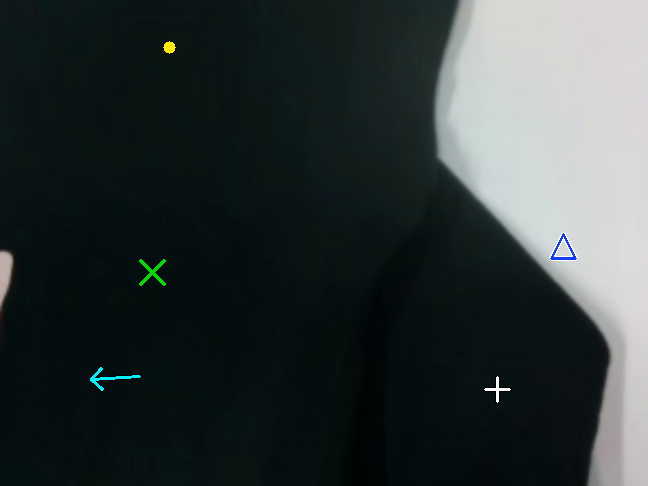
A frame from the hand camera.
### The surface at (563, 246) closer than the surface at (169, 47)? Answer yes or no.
Yes.

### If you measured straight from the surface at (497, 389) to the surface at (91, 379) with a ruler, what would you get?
0.149 meters.

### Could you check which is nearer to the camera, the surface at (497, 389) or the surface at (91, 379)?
The surface at (497, 389).

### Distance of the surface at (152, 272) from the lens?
0.246 meters.

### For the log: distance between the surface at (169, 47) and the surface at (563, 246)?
0.197 meters.

